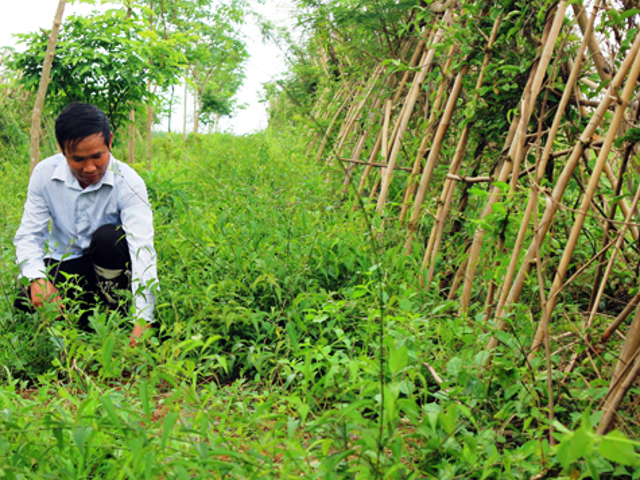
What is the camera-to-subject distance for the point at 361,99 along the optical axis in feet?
21.6

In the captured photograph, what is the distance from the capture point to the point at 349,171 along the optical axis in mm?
4822

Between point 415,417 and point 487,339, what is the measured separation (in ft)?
2.51

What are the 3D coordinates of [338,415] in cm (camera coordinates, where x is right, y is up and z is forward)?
(5, -42, 125)

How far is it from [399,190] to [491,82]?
5.62 feet

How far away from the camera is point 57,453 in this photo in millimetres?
1452

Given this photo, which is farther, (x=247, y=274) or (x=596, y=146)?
(x=247, y=274)

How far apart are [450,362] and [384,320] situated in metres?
0.51

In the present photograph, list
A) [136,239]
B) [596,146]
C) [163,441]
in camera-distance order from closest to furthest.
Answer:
[163,441] → [596,146] → [136,239]

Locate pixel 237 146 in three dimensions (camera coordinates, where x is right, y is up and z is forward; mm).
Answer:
(-1369, 1564, 8765)

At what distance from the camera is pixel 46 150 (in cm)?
856

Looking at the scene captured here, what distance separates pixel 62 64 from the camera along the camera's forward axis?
5.07 metres

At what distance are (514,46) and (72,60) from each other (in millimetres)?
4333

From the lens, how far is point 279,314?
2.45m

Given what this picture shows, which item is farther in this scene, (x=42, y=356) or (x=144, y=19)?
(x=144, y=19)

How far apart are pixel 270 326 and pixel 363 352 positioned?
1.57ft

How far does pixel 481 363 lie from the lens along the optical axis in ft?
5.38

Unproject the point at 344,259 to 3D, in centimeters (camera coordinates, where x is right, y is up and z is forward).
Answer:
(13, -11, 284)

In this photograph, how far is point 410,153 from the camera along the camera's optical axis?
3554 mm

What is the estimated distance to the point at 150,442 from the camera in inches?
48.5

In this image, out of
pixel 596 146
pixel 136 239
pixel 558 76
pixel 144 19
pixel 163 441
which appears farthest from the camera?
pixel 144 19

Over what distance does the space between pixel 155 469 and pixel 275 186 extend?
3.92 meters

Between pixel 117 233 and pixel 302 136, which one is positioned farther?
pixel 302 136
